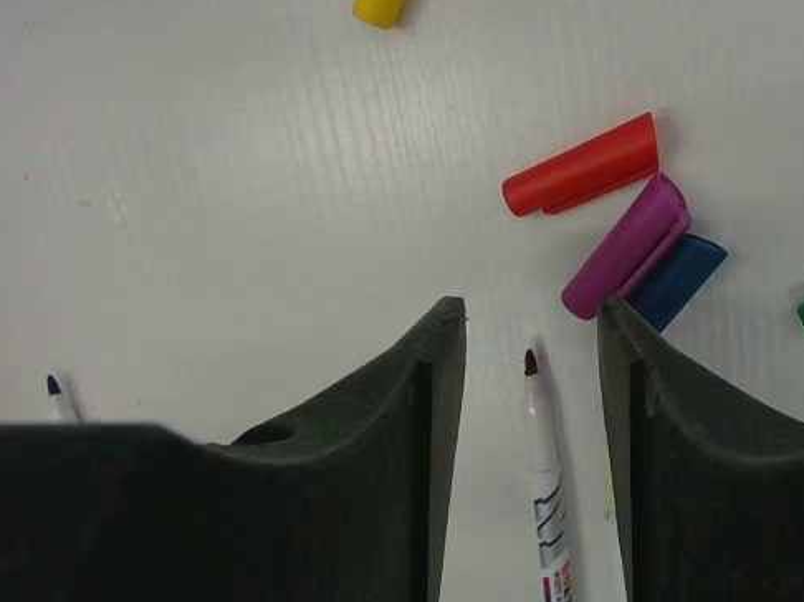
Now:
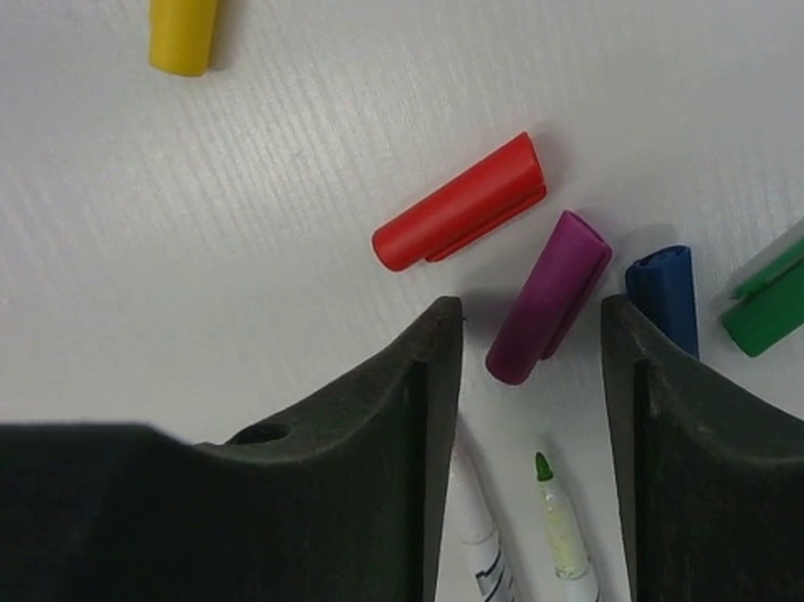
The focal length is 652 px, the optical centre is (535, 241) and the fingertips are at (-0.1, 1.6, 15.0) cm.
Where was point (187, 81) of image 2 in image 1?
[376, 32]
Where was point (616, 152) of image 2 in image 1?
[724, 143]
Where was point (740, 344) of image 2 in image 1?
out of view
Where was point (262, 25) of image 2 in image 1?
out of view
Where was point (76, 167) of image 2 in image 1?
[273, 91]
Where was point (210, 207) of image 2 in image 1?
[372, 140]
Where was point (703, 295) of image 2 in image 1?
[784, 283]
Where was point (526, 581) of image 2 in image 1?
[576, 520]
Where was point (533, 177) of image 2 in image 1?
[649, 153]
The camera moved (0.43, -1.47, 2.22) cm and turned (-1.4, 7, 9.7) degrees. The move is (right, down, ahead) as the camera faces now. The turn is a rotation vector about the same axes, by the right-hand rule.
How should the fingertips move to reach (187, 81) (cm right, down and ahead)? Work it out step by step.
Match in image 1: (376, 32)
Lens distortion: small
Corrected for the turn = (376, 32) rotated by (1.4, -7, -9.7) degrees = (251, 43)
Shift in x = 251 − 187 = 64 px
Pixels from centre = 251 − 535 = -284 px
Depth = (focal length × move right − pixels from centre × move ahead) / shift = (652 × 0.43 − (-284) × 2.22) / 64 = (280.36 − (-630.48)) / 64 = 910.84 / 64 = 14.2 cm
Right of the camera = (x − centre x) × depth / focal length = (187 − 535) × 14.2 / 652 = -7.6 cm
Down from the camera = (y − centre y) × depth / focal length = (81 − 241) × 14.2 / 652 = -3.5 cm
From the fingertips = (right, down, depth) − fingertips = (-7.6, -3.5, 14.2) − (-0.1, 1.6, 15.0) = (-7.5, -5.1, -0.8) cm
If I closed now, would that point be between the fingertips? no
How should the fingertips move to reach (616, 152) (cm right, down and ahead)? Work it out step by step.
Match in image 1: (724, 143)
Lens distortion: small
Corrected for the turn = (724, 143) rotated by (1.4, -7, -9.7) degrees = (621, 106)
Shift in y = 106 − 152 = -46 px
Pixels from centre = 106 − 241 = -135 px
Depth = (focal length × move down − pixels from centre × move ahead) / shift = (652 × (-1.47) − (-135) × 2.22) / (-46) = (-958.44 − (-299.7)) / (-46) = -658.74 / (-46) = 14.3 cm
Right of the camera = (x − centre x) × depth / focal length = (616 − 535) × 14.3 / 652 = 1.8 cm
Down from the camera = (y − centre y) × depth / focal length = (152 − 241) × 14.3 / 652 = -2.0 cm
From the fingertips = (right, down, depth) − fingertips = (1.8, -2.0, 14.3) − (-0.1, 1.6, 15.0) = (1.9, -3.6, -0.7) cm
If I closed now, would that point be between the fingertips? no
